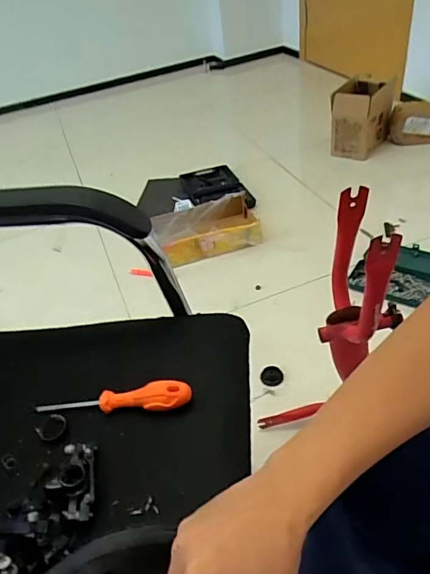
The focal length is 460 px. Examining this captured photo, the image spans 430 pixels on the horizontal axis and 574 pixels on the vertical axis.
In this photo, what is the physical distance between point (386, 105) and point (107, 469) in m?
1.764

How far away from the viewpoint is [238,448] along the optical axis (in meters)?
0.477

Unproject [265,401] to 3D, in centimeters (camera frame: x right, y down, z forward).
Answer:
(11.5, 26.3, 105.2)

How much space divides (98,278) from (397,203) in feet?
3.566

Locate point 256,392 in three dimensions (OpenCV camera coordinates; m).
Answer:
(0.098, 0.249, 1.080)

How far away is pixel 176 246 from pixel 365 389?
1121 mm

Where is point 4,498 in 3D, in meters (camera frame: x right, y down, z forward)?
(-0.221, 0.222, 0.481)

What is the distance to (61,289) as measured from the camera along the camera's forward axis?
1709mm

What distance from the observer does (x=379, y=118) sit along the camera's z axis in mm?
1793

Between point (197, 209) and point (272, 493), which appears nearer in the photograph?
point (272, 493)

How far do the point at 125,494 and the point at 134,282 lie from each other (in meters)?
1.188

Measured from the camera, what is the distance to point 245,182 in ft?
5.463

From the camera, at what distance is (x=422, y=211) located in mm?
1503

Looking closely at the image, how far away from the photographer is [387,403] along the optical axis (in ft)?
1.051

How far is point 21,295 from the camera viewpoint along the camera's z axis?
66.11 inches

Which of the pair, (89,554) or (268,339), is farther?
(268,339)

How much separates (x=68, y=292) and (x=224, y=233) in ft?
2.217

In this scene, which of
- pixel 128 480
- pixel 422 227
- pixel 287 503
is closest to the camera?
pixel 287 503

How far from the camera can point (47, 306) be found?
69.06 inches

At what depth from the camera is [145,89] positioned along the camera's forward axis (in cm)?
249.8

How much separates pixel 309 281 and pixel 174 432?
918 mm

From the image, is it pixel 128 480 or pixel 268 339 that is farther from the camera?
pixel 268 339

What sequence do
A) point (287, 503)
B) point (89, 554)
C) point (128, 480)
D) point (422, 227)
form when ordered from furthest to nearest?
point (422, 227)
point (128, 480)
point (89, 554)
point (287, 503)
